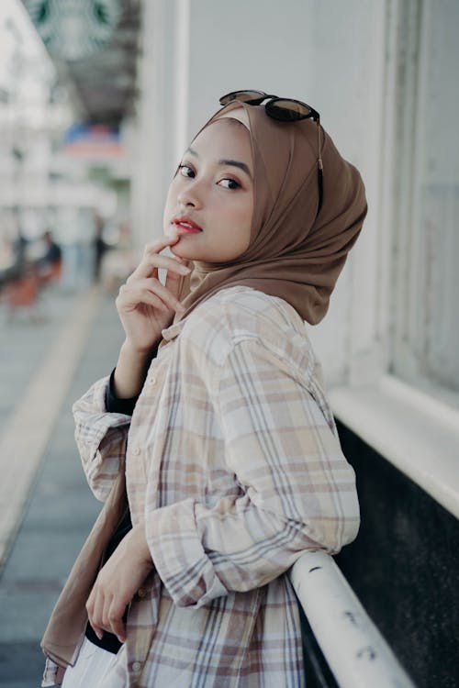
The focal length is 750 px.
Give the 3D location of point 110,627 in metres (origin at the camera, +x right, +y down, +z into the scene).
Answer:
(-0.19, 0.45, 1.20)

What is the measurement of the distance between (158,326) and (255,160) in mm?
356

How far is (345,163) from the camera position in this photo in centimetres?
137

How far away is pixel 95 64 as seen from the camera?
52.5 ft

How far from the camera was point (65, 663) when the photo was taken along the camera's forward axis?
4.66 ft

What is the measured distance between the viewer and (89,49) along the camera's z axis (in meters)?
5.53

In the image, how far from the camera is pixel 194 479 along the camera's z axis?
1.19m

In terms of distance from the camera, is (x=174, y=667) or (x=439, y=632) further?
(x=439, y=632)

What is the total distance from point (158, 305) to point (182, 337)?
14cm

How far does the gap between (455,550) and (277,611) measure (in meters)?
0.85

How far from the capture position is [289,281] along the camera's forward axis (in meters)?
1.29

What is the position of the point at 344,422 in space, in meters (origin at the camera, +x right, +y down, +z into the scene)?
(0.39, 0.27, 2.57)

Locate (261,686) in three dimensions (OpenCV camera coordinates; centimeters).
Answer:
(5, 55, 121)

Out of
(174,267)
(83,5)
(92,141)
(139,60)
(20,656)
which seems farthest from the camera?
(92,141)

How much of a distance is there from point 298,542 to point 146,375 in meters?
0.51

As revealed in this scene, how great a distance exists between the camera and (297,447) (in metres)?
1.10

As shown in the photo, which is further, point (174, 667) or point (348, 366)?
point (348, 366)

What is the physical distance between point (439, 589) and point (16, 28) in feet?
31.9

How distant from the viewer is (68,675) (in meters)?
1.43

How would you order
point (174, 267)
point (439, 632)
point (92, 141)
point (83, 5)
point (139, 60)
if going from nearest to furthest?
point (174, 267) < point (439, 632) < point (83, 5) < point (139, 60) < point (92, 141)

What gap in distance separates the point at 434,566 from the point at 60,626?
1.10 metres

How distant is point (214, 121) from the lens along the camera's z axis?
1.34 metres

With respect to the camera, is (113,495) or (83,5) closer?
(113,495)
